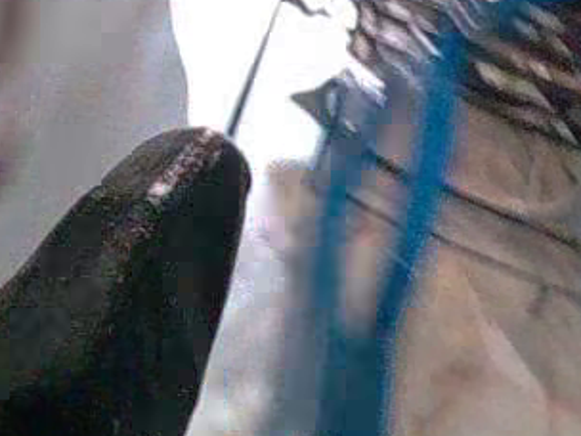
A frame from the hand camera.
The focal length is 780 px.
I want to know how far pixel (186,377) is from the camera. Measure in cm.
8.5 centimeters.

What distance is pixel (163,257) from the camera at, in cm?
7.6 centimeters.

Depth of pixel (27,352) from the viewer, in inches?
2.6 inches.

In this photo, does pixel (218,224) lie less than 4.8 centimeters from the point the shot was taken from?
No.

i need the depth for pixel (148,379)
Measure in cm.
7.5 centimeters.

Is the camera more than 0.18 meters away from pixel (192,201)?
No.

